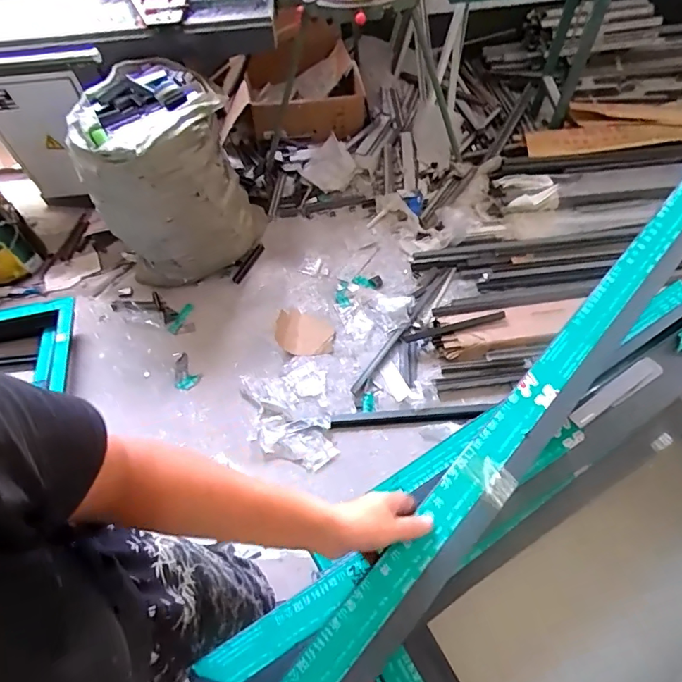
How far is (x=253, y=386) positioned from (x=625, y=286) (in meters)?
1.177

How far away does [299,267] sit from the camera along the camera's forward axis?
6.282ft

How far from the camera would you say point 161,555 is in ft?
1.833

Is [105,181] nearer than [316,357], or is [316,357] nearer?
[105,181]

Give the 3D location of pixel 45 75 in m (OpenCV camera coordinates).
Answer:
(-0.972, -0.872, 1.583)

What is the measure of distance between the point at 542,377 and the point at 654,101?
7.700 ft

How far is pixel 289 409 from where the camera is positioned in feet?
5.113

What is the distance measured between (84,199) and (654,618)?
94.33 inches

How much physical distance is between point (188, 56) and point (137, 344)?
1.085m

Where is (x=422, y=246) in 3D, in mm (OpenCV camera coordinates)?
(314, -366, 1859)

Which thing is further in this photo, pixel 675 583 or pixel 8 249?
pixel 8 249

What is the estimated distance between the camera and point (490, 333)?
162.0cm

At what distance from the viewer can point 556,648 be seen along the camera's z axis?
1.171m

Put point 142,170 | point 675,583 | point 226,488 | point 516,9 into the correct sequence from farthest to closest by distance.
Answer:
1. point 516,9
2. point 142,170
3. point 675,583
4. point 226,488

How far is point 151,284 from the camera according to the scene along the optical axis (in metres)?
1.892

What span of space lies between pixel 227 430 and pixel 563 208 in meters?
1.583

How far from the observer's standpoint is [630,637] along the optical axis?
1.131 meters

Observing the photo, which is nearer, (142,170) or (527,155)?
(142,170)

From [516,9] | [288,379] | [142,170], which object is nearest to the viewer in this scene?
[142,170]

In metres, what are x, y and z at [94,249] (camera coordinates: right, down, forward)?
(-1.028, -0.384, 2.011)

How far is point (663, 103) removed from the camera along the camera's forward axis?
7.319 ft

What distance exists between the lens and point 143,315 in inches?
71.10

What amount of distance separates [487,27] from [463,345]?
173.5 centimetres
